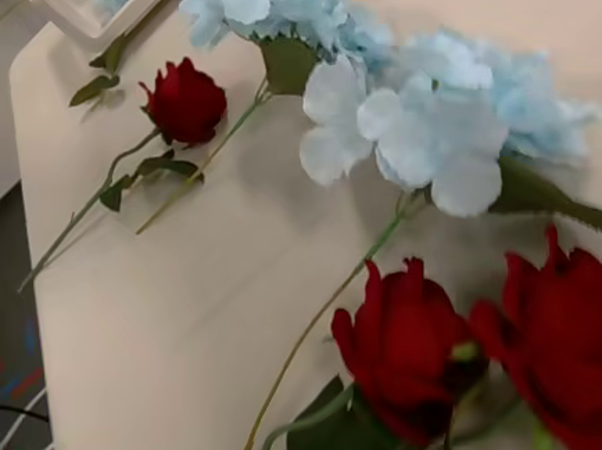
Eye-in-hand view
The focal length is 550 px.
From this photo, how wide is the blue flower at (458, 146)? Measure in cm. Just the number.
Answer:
7.1
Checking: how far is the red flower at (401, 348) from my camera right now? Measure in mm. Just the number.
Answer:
249
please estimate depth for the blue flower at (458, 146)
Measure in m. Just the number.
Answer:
0.250
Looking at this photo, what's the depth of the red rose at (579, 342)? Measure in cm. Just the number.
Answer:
21.2
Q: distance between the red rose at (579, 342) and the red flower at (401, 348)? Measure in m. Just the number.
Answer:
0.075
